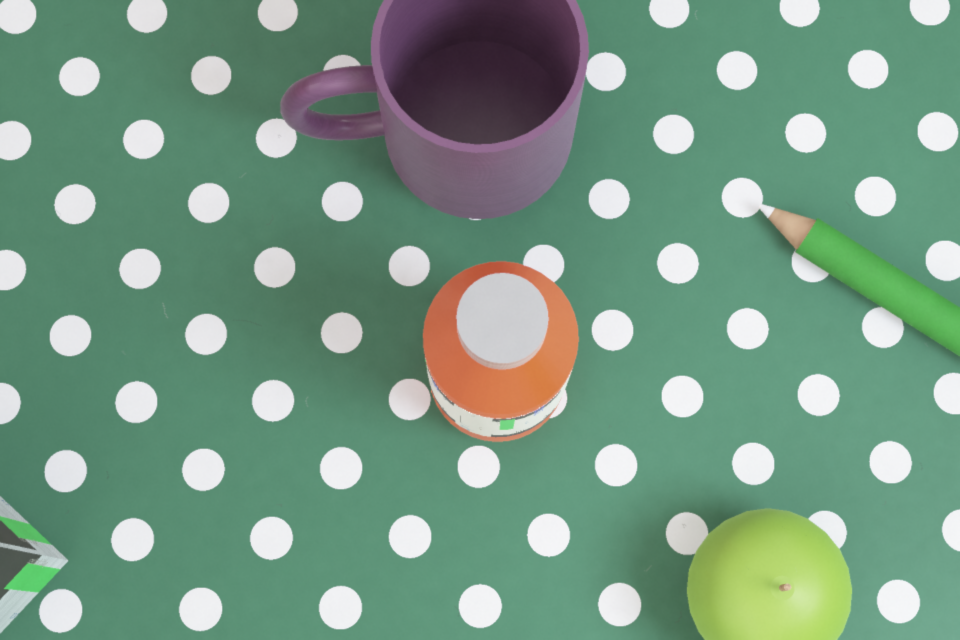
how much behind the bottle @ (499,349) is the mug @ (463,98)
Answer in cm. Leave out the unit.

13.3

How far off is pixel (24,309) from whoever took this picture? Answer in cm. Leave out the unit.

66.9

Which object has the greater depth, pixel (539,306) or pixel (464,121)?

pixel (464,121)

Find the distance between pixel (24,309) and the mug @ (463,98). Answer in cm. Leave out the unit.

19.4

Using depth, how far is pixel (832,259) from the bottle @ (499,349)? Answer in cm. Leave out the unit.

17.5

distance camera pixel (832,259)
Answer in cm. Leave out the unit.

65.9

Compute the depth of pixel (510,317) in camera coordinates. Answer in cm. Leave out the unit.

55.1

Estimate how far from the lens pixel (446,388) is. Answer in cm. Leave out the unit.

58.1

